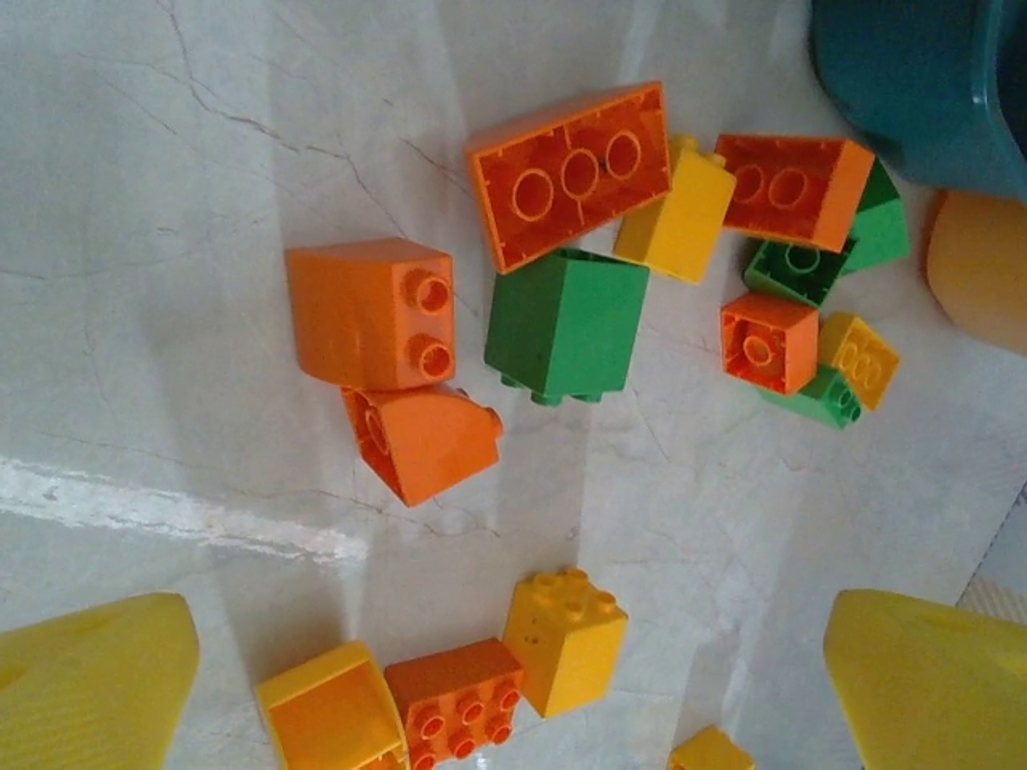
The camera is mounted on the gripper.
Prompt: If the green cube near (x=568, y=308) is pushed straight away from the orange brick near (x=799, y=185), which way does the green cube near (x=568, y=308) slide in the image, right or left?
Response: left

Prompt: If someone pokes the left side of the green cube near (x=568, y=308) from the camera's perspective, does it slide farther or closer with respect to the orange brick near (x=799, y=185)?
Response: closer

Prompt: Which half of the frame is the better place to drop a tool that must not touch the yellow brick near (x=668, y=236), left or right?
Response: left

